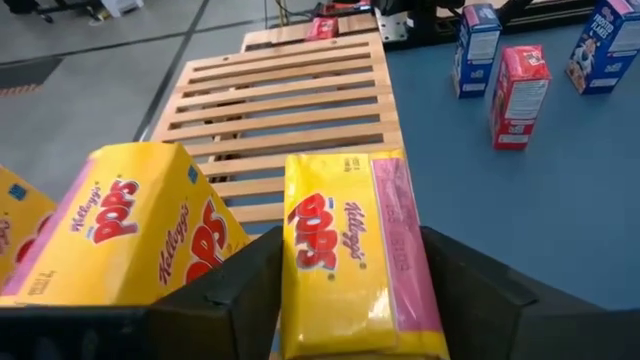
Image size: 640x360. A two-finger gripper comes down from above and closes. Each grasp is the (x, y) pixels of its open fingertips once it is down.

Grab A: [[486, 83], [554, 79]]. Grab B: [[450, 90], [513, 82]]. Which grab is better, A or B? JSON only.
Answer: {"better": "A", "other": "finger_hits_object"}

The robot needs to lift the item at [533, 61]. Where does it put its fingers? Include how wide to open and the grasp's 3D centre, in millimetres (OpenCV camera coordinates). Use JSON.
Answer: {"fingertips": [[484, 85], [556, 79]], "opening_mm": 84, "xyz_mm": [248, -127, 404]}

